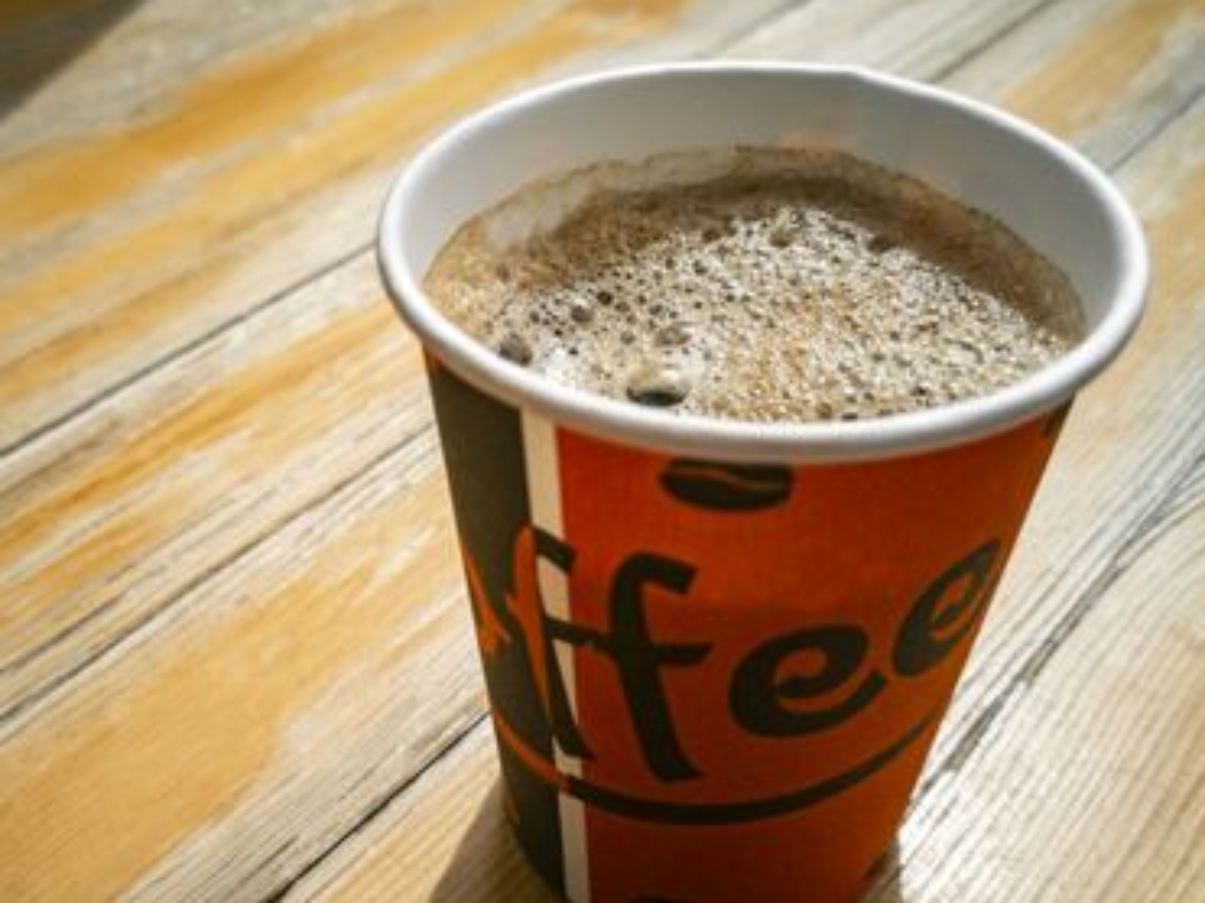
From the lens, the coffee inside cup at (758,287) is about 20 centimetres away.
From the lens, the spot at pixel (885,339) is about 19 centimetres away.
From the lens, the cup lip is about 15 centimetres away.
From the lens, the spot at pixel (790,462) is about 15 centimetres away.
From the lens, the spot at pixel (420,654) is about 25 centimetres away.
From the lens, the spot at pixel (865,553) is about 16 centimetres away.
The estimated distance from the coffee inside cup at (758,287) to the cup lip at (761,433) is 6 centimetres.
